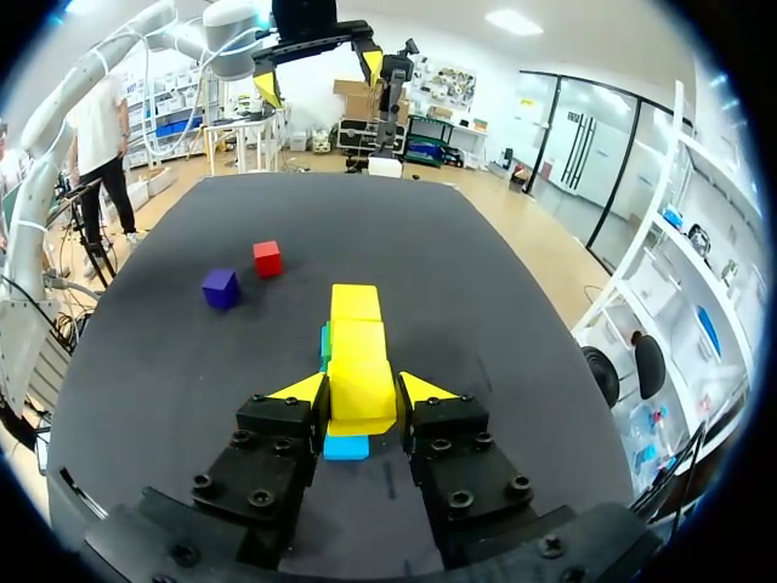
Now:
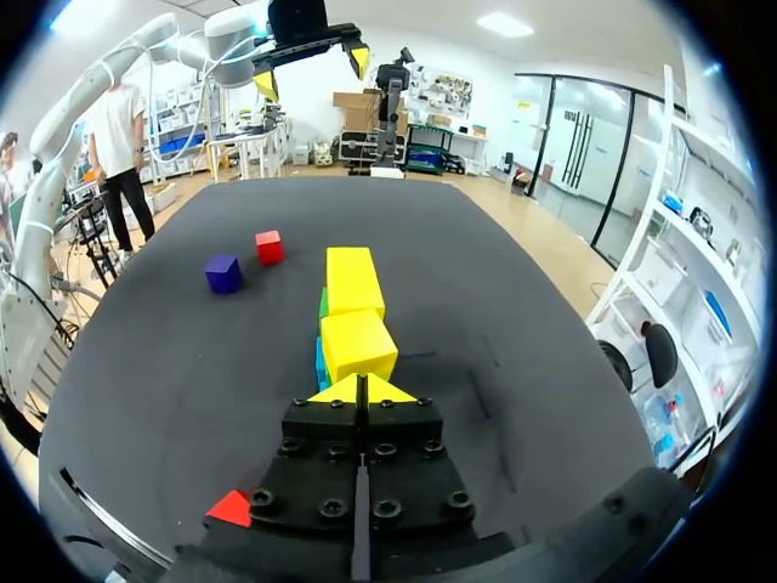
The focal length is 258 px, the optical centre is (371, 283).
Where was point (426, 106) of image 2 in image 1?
[428, 97]
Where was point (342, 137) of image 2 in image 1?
[341, 125]
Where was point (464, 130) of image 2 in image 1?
[465, 123]
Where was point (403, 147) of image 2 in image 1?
[403, 138]
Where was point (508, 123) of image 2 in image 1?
[509, 119]
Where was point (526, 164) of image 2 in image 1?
[525, 161]
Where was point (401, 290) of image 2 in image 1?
[400, 310]
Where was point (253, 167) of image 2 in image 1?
[250, 151]
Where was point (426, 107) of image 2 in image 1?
[428, 98]
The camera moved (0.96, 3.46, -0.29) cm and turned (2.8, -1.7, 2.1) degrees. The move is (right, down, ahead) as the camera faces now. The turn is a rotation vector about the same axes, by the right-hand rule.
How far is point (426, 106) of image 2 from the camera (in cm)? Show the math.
Same point in image 1: (428, 97)
Lens distortion: too large to triangulate
Depth by eye: about 349.9 cm
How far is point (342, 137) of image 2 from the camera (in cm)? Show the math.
Same point in image 1: (341, 125)
Lens distortion: too large to triangulate
Depth by eye: about 320.1 cm
